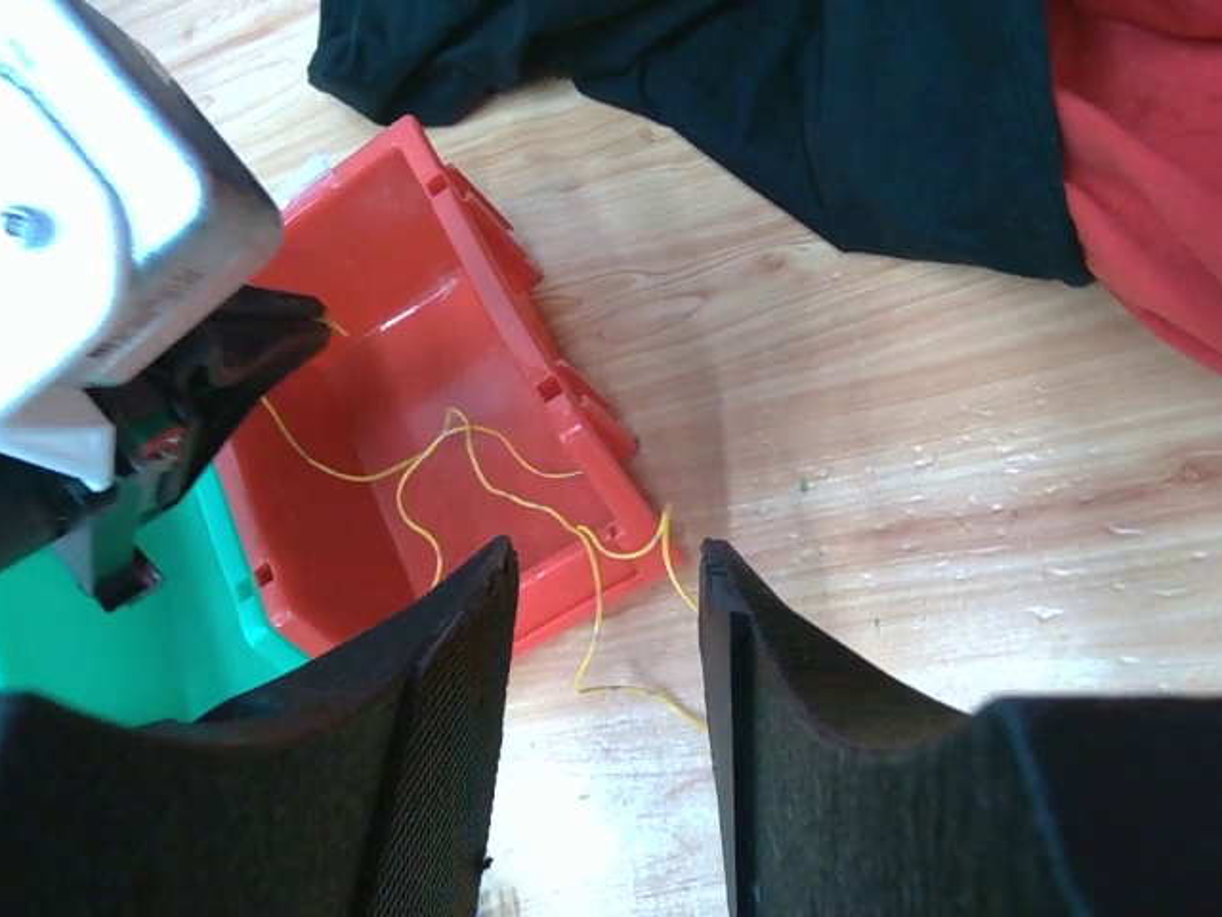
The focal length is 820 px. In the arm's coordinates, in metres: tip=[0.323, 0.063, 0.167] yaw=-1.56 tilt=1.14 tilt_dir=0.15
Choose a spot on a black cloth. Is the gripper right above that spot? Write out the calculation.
Black cloth: pixel (873, 104)
Spot straight below the gripper: (762, 614)
Gap right in the image ≈ 0.053 m
Gap up in the image ≈ 0.155 m
Image right, in the arm's axes = (cos(yaw), sin(yaw)) = (cos(-1.56), sin(-1.56)) = (0.011, -1.000)
Image up, in the arm's axes = (-sin(yaw), cos(yaw)) = (1.000, 0.011)
Move = gap right × image right + gap up × image up = 0.053 × (0.011, -1.000) + 0.155 × (1.000, 0.011) = (0.156, -0.051) m
Goal = tip + move = (0.323, 0.063) + (0.156, -0.051) = (0.479, 0.012) m
Length of the move = √(0.156² + (-0.051)²) = 0.164 m
Lined up (within 0.02 m)? 0.164 ≥ 0.02, so no
